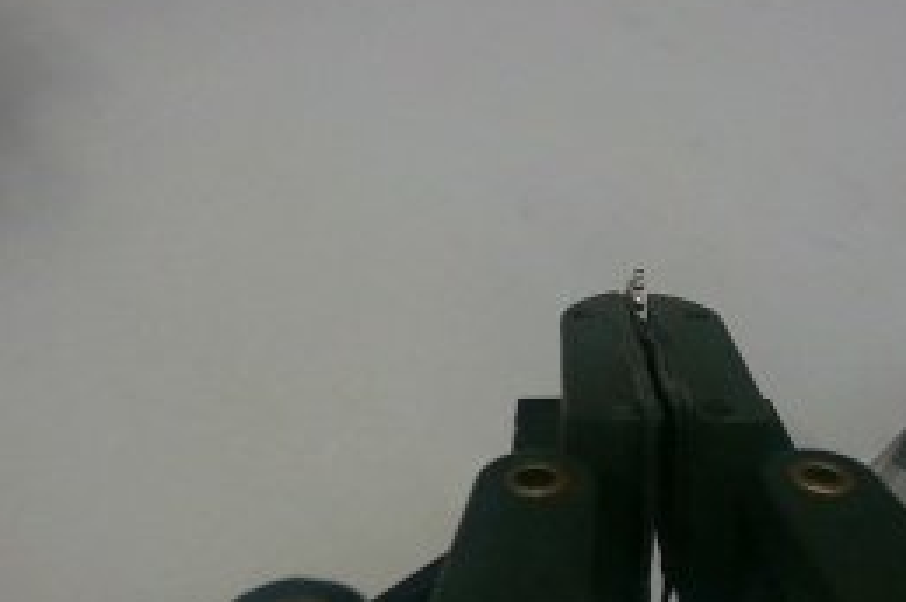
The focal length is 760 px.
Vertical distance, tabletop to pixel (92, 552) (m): 0.000
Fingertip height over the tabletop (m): 0.099
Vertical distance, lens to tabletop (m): 0.196
